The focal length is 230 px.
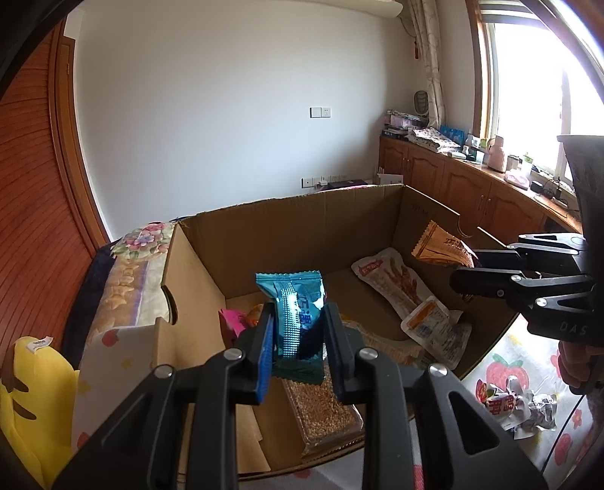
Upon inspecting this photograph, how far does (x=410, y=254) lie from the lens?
1.028ft

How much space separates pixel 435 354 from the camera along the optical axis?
19.6 cm

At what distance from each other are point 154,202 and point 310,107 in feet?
4.733

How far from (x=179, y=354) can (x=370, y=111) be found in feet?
7.001

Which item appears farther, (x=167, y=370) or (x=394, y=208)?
(x=394, y=208)

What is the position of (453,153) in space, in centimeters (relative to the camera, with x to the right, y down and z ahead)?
(102.8, -65.1, 120.0)

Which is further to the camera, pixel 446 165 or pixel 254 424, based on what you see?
pixel 446 165

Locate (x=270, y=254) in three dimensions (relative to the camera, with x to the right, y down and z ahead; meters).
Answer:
(-0.036, 0.005, 0.284)

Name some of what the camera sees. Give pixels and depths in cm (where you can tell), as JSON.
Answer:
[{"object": "teal snack packet", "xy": [296, 301], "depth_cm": 11.4}, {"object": "granola bar", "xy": [321, 407], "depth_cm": 16.2}, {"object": "open cardboard box", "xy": [302, 221], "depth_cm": 27.5}, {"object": "yellow plush toy", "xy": [26, 381]}, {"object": "white-red packet", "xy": [392, 278], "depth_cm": 29.3}]

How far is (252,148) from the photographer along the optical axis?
162.3cm

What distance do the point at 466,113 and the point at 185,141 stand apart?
2.163 meters

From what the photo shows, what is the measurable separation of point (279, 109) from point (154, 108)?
0.939 metres

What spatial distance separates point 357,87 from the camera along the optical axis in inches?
60.39

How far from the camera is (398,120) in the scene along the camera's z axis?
5.260 ft

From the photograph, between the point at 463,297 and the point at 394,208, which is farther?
the point at 394,208

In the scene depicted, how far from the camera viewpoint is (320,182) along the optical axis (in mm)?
1955

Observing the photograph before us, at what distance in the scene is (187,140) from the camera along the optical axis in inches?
55.82

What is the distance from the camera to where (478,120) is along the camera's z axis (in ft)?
3.755
